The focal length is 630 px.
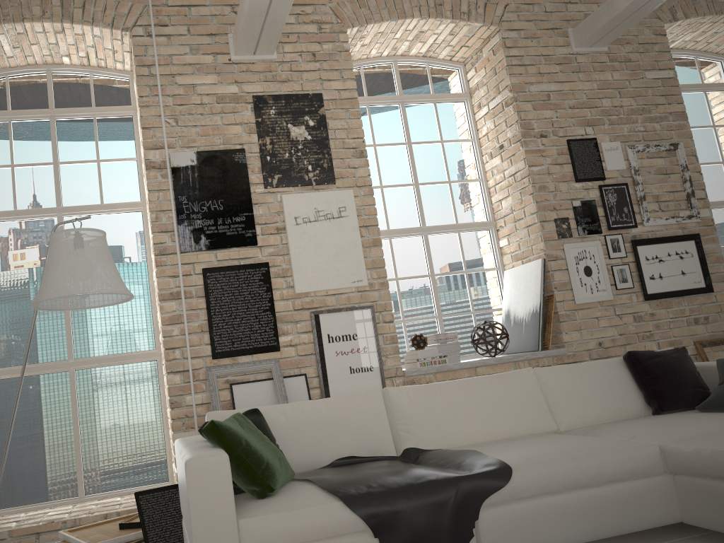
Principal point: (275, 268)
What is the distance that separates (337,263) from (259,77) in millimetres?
1641

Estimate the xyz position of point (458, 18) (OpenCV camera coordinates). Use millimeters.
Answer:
(1619, -2203, 5564)

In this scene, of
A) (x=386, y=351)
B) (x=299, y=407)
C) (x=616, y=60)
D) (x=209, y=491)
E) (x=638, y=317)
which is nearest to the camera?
(x=209, y=491)

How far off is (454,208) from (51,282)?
428cm

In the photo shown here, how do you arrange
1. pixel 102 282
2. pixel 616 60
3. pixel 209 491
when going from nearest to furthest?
pixel 209 491
pixel 102 282
pixel 616 60

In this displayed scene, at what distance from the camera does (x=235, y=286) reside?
4.71 metres

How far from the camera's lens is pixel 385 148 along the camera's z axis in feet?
19.6

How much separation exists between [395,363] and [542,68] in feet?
9.91

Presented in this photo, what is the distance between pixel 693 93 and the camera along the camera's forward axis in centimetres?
681

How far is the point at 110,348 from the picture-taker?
5.14m

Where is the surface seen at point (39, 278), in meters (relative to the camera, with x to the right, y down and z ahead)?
(-1.92, 0.08, 5.14)

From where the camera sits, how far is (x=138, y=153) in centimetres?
545

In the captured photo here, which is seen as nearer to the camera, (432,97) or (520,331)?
(520,331)

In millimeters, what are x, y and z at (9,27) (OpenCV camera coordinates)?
(-2033, -1845, 4825)

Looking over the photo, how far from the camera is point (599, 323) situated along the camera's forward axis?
17.3ft

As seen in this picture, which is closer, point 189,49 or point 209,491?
point 209,491

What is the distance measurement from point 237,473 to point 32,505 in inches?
114

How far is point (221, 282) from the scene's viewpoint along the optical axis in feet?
15.4

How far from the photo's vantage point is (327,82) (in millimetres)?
5202

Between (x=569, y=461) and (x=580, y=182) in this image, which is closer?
(x=569, y=461)

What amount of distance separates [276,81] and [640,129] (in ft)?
11.1

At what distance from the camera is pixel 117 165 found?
544cm

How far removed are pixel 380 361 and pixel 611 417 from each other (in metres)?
1.67
